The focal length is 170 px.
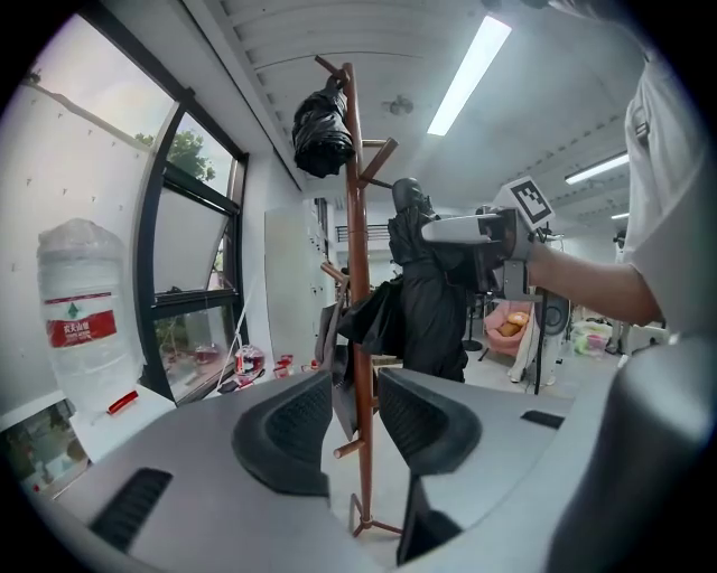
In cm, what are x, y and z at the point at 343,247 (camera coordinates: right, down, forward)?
(-44.9, -145.6, 628.6)

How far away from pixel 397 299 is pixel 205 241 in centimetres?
168.7

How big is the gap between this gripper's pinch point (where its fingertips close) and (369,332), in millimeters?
92

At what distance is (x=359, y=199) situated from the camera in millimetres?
260

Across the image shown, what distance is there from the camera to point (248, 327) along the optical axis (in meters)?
1.435

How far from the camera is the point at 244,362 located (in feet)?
3.777

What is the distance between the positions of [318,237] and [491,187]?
11.579 feet

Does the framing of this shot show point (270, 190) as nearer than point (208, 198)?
No

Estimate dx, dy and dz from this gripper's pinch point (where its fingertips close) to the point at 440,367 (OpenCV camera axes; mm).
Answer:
(94, 44, 68)

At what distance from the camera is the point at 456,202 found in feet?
9.739

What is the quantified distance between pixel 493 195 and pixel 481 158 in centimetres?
146.6

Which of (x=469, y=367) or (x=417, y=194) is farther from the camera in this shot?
(x=469, y=367)

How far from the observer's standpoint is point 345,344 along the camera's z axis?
12.17 inches

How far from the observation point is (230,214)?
1.291m

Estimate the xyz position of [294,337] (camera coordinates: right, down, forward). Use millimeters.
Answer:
(-562, 472, 1473)

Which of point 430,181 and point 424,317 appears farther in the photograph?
point 430,181

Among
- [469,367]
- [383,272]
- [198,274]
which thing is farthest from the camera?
[383,272]

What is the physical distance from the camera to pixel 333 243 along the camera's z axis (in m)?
6.252

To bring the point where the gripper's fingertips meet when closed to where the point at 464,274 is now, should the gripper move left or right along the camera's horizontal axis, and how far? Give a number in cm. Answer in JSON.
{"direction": "right", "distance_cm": 13.5}

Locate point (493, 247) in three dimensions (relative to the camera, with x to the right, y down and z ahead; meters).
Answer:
(0.177, -0.049, 0.179)

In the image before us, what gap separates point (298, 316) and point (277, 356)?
47.1 centimetres

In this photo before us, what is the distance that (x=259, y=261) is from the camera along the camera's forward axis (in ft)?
4.632

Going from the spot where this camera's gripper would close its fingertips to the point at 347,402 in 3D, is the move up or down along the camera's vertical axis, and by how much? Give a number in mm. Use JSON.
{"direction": "down", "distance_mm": 169}

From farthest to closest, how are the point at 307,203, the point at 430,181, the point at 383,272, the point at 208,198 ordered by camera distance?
1. the point at 383,272
2. the point at 307,203
3. the point at 430,181
4. the point at 208,198

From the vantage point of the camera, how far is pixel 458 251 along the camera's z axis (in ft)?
0.594

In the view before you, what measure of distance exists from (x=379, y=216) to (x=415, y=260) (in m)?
5.294

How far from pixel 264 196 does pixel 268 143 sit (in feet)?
2.154
